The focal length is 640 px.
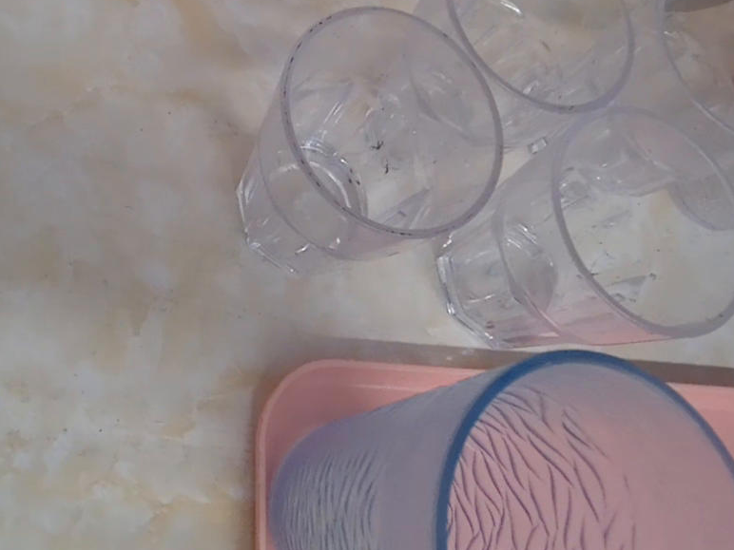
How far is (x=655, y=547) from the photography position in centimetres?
19.7

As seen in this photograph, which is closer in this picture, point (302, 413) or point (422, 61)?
point (422, 61)

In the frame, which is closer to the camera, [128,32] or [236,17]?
[128,32]

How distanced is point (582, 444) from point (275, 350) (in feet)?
0.412

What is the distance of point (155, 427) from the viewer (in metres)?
0.251

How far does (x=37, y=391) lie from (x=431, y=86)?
19.1 centimetres

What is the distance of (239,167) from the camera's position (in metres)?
0.298

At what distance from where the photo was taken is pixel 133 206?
26.9 cm

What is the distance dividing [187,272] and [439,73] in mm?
127

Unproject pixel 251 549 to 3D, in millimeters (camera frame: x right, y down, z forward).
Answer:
(-48, 103, 258)

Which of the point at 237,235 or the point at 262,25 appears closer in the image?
the point at 237,235

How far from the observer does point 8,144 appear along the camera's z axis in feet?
0.817

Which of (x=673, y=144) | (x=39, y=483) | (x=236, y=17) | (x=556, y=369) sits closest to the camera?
(x=556, y=369)

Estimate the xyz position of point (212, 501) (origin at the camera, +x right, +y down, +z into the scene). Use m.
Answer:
(-0.063, 0.086, 0.255)

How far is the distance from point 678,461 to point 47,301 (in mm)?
214

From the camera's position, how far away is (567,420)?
20.2 cm

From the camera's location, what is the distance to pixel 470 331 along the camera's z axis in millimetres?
333

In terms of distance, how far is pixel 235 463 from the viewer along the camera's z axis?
0.864ft

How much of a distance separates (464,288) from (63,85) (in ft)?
0.668

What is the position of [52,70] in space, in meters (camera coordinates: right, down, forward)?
(-0.144, -0.089, 0.266)

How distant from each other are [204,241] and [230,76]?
8.3 cm

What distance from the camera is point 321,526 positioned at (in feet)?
0.667

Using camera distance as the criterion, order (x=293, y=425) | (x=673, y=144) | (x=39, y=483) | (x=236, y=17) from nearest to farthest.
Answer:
(x=39, y=483) → (x=293, y=425) → (x=673, y=144) → (x=236, y=17)
